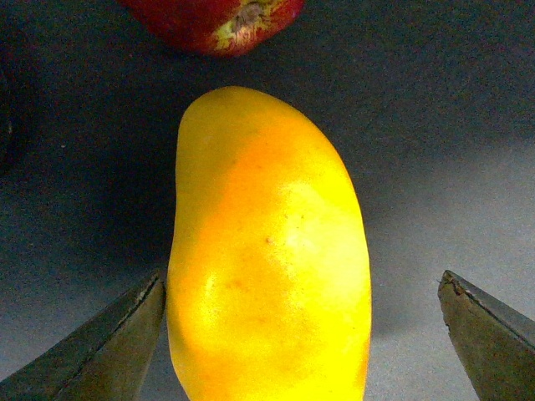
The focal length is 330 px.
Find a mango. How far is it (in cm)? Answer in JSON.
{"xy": [270, 287], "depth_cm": 8.2}
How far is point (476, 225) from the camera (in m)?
0.15
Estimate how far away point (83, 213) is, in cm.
14.2
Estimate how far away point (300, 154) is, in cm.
8.6
